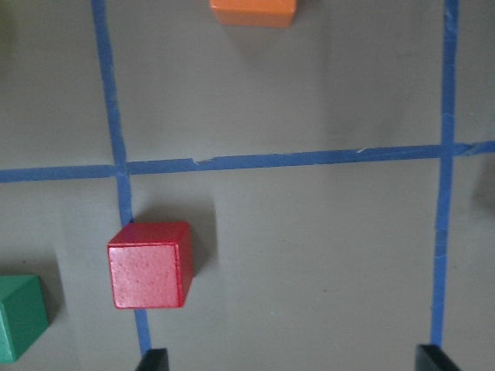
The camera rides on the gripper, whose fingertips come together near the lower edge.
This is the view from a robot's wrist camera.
The arm's lateral step to align the jaws with the red block is 86mm to the left.
The red block lies ahead of the gripper tips, along the gripper axis, by 115mm.
